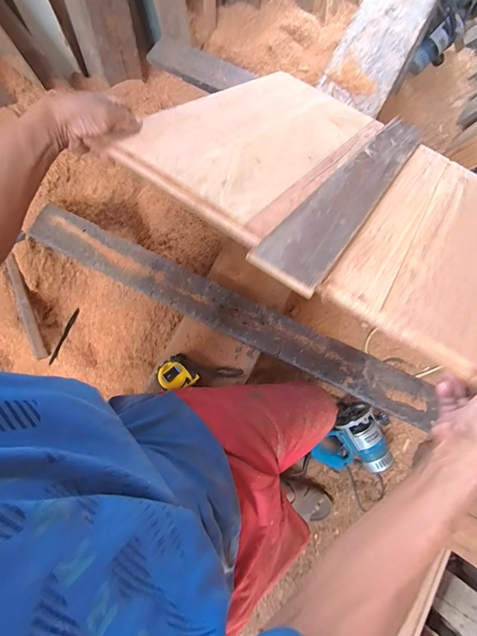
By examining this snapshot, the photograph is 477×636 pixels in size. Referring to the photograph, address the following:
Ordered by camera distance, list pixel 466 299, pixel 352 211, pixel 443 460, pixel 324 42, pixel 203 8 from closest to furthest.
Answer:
pixel 443 460 < pixel 466 299 < pixel 352 211 < pixel 203 8 < pixel 324 42

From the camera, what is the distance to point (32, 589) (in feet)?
0.69

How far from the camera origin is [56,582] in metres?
0.23

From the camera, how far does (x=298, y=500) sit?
1.17m

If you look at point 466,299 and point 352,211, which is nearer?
point 466,299

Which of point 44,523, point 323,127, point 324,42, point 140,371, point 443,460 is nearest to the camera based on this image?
point 44,523

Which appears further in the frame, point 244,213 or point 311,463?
point 311,463

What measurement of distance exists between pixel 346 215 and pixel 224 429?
14.67 inches

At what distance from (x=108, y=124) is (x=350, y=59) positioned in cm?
75.7

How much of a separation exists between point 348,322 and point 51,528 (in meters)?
1.25

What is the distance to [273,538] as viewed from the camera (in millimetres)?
618

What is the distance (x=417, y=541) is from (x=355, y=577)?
66mm

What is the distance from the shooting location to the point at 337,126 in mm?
723

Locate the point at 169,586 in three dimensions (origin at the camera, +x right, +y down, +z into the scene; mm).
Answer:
(-61, 234, 305)

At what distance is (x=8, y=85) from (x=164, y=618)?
3.244 feet

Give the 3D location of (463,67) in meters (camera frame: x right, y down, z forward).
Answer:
(0.984, -1.094, 1.530)

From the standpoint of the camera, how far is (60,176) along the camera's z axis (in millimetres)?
812

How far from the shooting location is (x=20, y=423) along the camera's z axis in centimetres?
30.5

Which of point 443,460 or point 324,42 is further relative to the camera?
point 324,42

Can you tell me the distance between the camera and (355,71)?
2.934 ft

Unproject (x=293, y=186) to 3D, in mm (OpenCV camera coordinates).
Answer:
(84, -200, 531)

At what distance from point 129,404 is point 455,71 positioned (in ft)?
6.34

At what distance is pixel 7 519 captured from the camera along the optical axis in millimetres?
222
